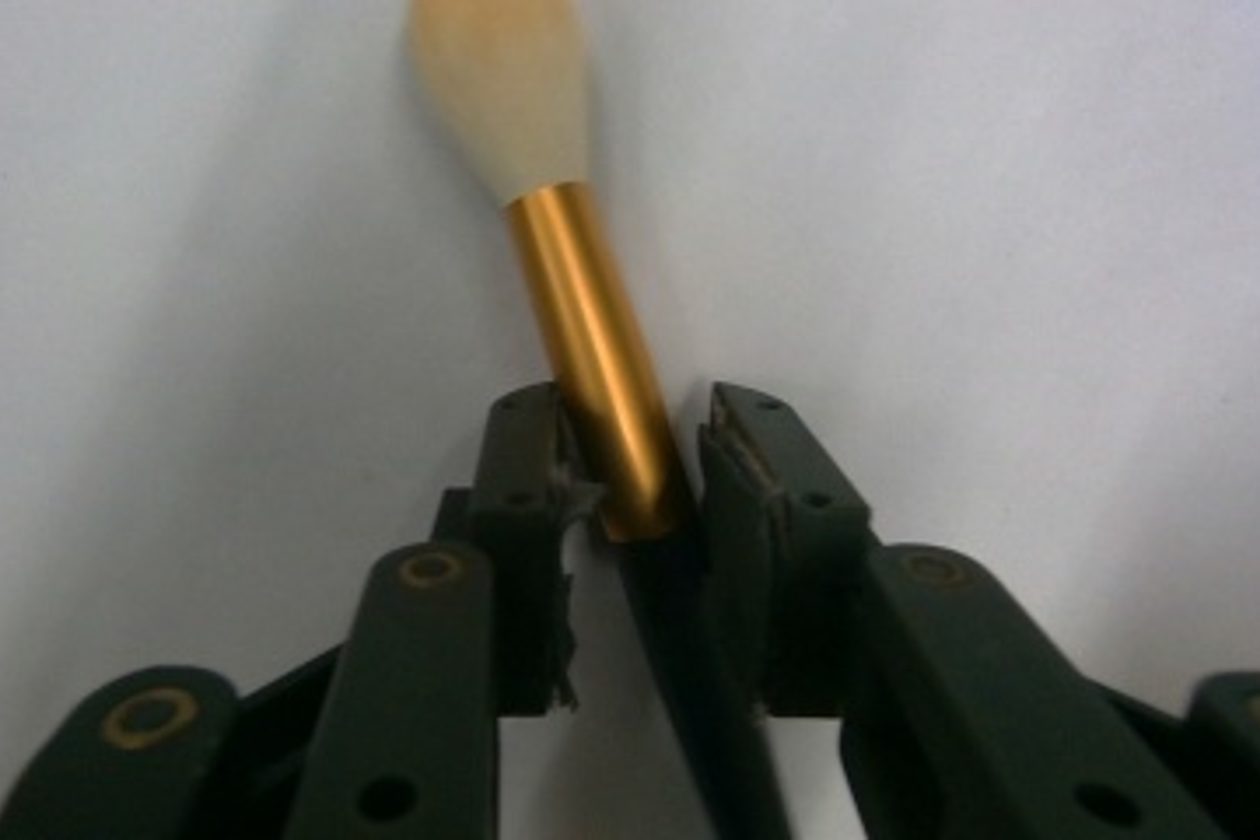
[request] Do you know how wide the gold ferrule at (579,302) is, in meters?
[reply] 0.011
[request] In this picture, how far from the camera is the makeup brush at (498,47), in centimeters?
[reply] 9.9
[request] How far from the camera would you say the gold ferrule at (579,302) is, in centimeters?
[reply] 8.7
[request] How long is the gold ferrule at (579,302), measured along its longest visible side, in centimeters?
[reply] 4.3
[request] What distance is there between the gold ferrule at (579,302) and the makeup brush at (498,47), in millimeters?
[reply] 39
